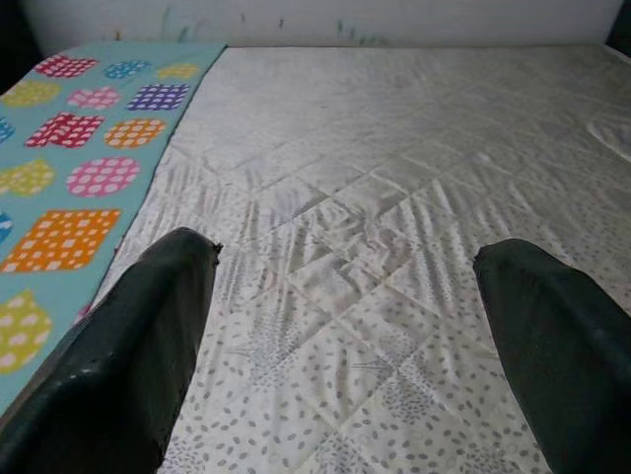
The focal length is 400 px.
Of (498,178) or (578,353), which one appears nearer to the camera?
(578,353)

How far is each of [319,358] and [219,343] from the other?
0.384 ft

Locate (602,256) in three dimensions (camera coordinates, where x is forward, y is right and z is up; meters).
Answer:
(0.566, 0.404, -0.031)

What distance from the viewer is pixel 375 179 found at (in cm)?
70.5

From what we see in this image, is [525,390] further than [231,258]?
No

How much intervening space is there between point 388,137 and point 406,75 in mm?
341

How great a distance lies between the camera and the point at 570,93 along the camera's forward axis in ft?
3.187

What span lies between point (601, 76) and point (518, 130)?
1.381 ft

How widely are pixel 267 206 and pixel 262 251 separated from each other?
102 mm

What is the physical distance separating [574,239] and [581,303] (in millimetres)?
620

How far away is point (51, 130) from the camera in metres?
0.837

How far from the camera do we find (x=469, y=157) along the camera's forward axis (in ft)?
2.483

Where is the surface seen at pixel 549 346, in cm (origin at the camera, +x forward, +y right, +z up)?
(7.4, 4.3, -2.1)

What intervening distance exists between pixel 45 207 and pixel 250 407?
0.498 m

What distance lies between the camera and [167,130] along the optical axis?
836 millimetres

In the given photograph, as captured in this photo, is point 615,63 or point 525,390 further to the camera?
point 615,63

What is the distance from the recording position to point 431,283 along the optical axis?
20.78 inches

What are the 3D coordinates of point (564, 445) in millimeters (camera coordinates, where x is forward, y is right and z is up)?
(72, 44, -38)

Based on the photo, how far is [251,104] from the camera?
3.054 ft

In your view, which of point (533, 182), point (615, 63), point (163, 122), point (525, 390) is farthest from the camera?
point (615, 63)

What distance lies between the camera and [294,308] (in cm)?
49.9

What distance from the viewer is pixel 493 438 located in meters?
0.383

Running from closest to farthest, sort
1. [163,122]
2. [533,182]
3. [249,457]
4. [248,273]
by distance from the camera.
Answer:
[249,457] < [248,273] < [533,182] < [163,122]
